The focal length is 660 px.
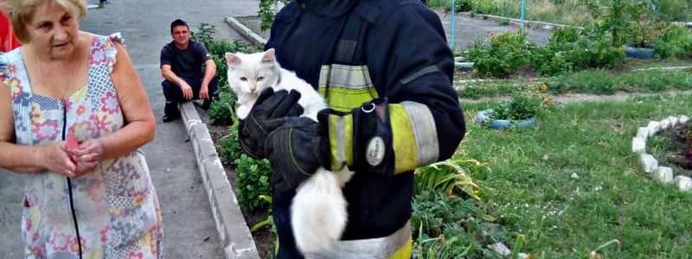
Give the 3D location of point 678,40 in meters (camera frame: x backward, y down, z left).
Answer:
(-11.28, -1.54, -5.72)

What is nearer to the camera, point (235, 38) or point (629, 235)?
point (629, 235)

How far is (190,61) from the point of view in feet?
25.4

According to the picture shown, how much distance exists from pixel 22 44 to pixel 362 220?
5.57 feet

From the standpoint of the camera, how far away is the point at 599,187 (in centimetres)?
499

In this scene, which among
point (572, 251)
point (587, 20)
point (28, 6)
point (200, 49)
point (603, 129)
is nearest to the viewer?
point (28, 6)

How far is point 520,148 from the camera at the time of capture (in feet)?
19.5

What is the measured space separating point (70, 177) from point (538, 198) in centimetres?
335

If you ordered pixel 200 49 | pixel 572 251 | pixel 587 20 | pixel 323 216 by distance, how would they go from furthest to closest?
pixel 587 20 → pixel 200 49 → pixel 572 251 → pixel 323 216

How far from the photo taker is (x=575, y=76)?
9086mm

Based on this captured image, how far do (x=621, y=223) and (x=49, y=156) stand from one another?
3573 mm

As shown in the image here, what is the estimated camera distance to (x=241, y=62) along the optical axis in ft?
8.02

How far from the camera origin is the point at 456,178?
15.1 feet

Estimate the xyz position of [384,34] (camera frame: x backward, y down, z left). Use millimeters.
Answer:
(-1728, -249, -101)

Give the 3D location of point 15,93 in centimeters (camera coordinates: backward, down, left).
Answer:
(-259, -14, 131)

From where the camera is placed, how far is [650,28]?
11.3 meters

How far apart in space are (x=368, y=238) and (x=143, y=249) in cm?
133

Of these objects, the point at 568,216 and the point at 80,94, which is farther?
the point at 568,216

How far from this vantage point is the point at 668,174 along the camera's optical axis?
515 cm

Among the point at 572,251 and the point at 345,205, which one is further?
the point at 572,251

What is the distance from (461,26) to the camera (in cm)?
1772

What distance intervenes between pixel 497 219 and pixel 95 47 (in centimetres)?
285

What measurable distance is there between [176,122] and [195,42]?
3.21 feet
